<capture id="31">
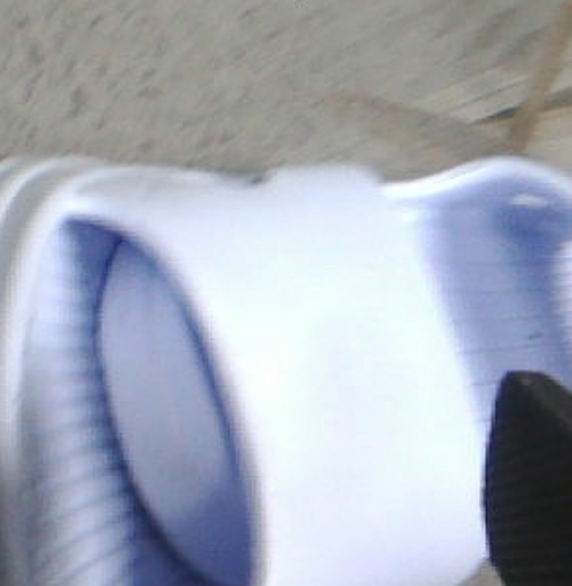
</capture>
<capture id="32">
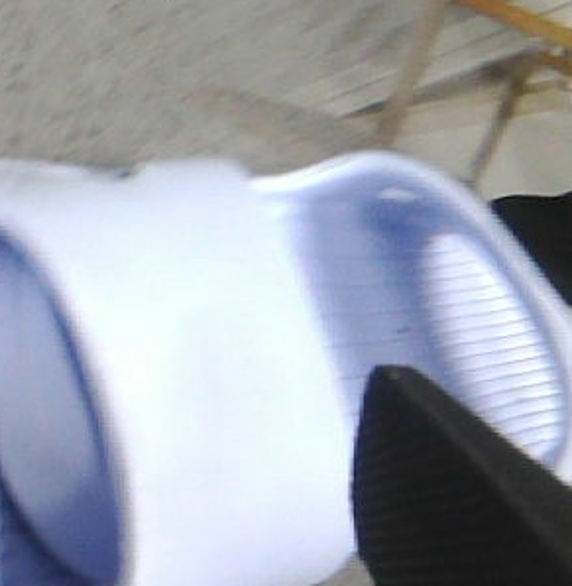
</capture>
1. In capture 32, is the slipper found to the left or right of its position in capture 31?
left
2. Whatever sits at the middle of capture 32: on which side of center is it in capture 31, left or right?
right
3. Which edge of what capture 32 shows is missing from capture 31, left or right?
right
